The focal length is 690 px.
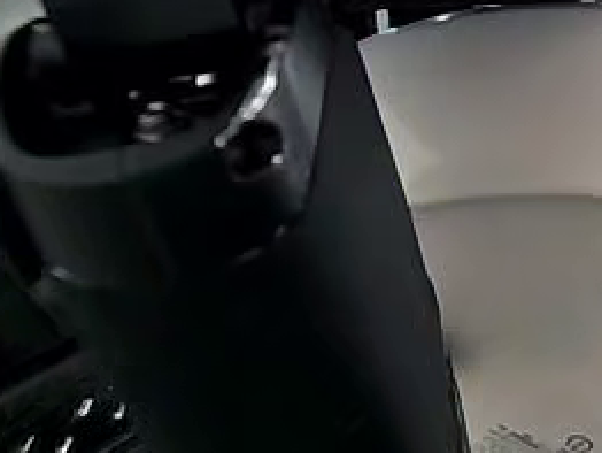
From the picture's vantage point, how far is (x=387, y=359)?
0.073 meters

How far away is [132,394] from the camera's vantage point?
73 millimetres

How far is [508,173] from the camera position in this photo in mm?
98

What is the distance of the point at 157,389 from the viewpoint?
7.1 centimetres

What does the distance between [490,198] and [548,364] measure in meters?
0.038

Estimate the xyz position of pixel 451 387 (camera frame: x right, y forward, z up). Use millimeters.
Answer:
(21, 97, -23)

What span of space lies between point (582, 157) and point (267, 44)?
0.186ft

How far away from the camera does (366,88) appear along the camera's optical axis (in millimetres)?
69

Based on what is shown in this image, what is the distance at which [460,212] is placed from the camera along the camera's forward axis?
0.102 meters

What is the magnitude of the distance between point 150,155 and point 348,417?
0.035 meters

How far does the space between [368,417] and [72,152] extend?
39 millimetres

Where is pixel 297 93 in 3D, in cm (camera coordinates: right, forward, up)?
(0.0, 5.9, 1.1)

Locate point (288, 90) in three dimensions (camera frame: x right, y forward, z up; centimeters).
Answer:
(-0.1, 5.8, 1.1)

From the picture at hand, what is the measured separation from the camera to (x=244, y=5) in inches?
2.33

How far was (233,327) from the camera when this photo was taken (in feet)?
0.211

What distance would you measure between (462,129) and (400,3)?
26 millimetres

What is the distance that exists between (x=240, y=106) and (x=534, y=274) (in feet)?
0.220

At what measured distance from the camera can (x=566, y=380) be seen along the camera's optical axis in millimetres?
121
